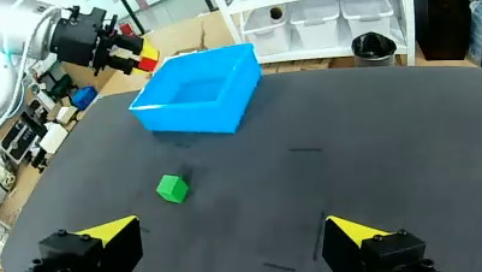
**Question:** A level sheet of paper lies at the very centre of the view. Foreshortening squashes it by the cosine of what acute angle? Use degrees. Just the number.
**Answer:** 47

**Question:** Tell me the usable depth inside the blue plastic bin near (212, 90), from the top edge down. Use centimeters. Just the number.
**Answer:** 6.8

